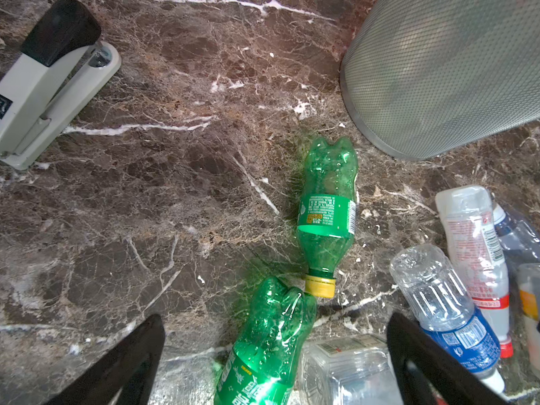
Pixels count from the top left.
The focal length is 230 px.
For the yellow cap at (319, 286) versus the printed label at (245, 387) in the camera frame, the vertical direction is up.
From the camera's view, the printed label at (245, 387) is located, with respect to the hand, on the left.
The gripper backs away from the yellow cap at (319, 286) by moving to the left.
